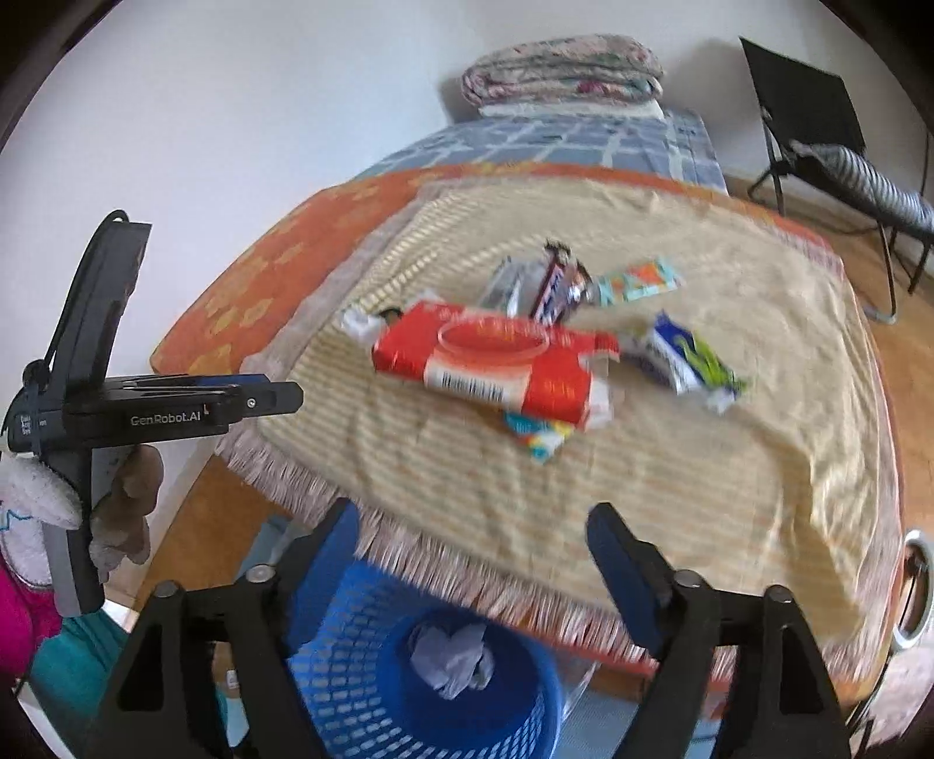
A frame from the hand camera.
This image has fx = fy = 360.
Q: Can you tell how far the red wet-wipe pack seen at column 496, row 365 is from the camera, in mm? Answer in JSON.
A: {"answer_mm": 212}
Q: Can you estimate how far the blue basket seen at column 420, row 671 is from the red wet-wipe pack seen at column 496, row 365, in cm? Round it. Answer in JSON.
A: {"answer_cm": 40}
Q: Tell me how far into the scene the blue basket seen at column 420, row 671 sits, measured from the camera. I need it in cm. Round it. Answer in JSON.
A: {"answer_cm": 36}
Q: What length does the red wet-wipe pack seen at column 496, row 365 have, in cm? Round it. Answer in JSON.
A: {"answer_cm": 15}
